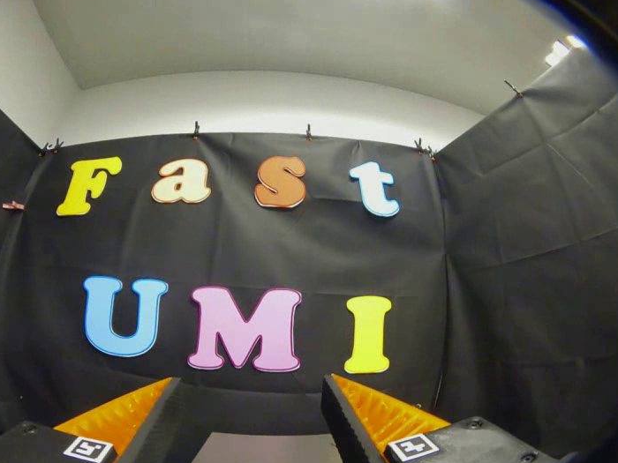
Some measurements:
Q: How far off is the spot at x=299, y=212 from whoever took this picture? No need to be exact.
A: About 1060 millimeters.
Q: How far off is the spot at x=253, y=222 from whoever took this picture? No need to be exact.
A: About 1010 millimeters.
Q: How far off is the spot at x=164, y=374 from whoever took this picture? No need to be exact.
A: About 715 millimeters.
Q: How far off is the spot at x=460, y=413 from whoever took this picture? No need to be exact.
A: About 685 millimeters.
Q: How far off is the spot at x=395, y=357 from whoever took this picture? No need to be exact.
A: About 863 millimeters.
